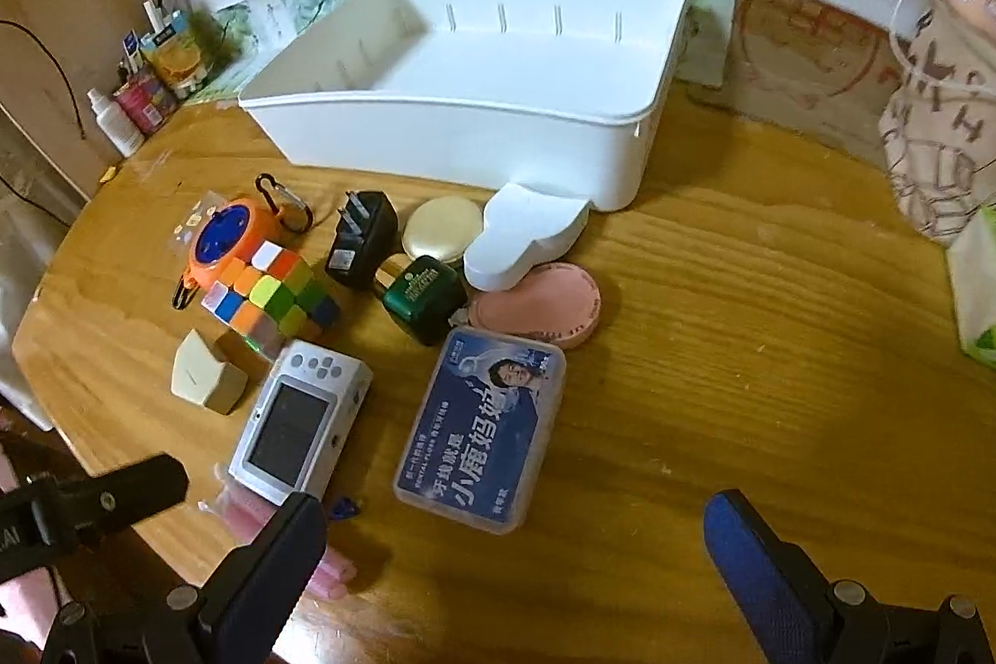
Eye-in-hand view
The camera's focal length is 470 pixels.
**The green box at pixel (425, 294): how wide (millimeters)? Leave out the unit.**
42

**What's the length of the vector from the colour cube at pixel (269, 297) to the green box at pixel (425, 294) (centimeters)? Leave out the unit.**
9.7

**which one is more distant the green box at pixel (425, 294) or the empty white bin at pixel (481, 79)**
empty white bin

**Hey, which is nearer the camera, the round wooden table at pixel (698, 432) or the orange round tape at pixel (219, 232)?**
round wooden table

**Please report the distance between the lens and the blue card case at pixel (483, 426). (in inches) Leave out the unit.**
9.5

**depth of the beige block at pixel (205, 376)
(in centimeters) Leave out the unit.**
26.4

